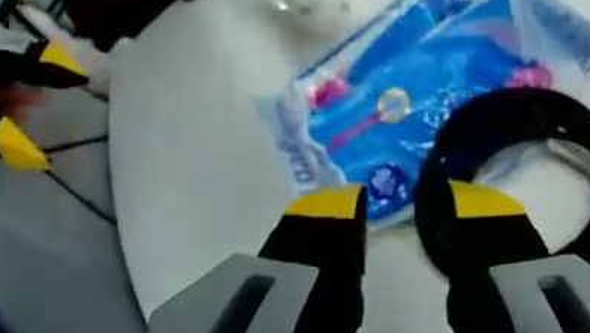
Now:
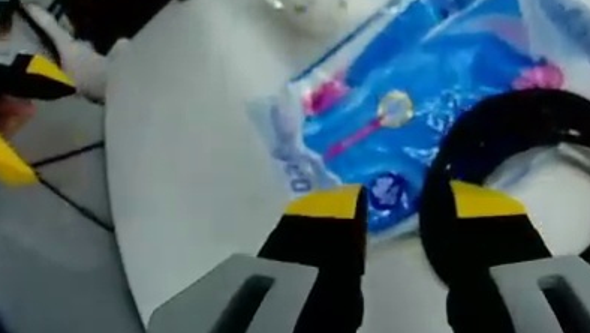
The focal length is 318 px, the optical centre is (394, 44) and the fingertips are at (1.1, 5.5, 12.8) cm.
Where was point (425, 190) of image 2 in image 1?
[421, 181]
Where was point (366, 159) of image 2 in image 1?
[366, 151]
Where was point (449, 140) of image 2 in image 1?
[444, 134]
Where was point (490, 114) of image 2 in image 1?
[482, 111]
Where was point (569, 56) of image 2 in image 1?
[558, 58]
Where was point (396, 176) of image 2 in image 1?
[393, 168]
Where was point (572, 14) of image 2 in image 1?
[562, 19]
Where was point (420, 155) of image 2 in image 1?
[416, 148]
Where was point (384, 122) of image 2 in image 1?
[383, 117]
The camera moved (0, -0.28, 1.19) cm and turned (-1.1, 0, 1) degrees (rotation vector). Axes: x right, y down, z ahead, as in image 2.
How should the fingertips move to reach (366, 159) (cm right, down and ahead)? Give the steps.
Match in image 1: (366, 151)
Lens distortion: too large to triangulate
Depth by eye ≈ 14.8 cm
Right of the camera ≈ -1.4 cm
Down from the camera ≈ 5.7 cm
From the fingertips = (right, down, depth) − fingertips = (-1.4, 5.7, 14.8) − (1.1, 5.5, 12.8) = (-2.5, 0.2, 2.0) cm
Would closing now pinch that exact spot? no
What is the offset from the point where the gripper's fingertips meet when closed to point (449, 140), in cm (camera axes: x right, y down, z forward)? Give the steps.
Match in image 1: (444, 134)
Lens distortion: small
Corrected for the turn = (444, 134) rotated by (1.1, 0, -1) degrees = (445, 127)
Shift in y = 127 − 140 = -13 px
Pixels from centre = 127 − 44 = 83 px
Depth = (focal length × move down − pixels from centre × move ahead) ÷ shift = (318 × (-0.28) − 83 × 1.19) ÷ (-13) = (-89.04 − 98.77) ÷ (-13) = -187.81 ÷ (-13) = 14.4 cm
Right of the camera ≈ 2.7 cm
Down from the camera ≈ 4.6 cm
From the fingertips = (right, down, depth) − fingertips = (2.7, 4.6, 14.4) − (1.1, 5.5, 12.8) = (1.6, -0.9, 1.6) cm
Would closing now pinch that exact spot? no
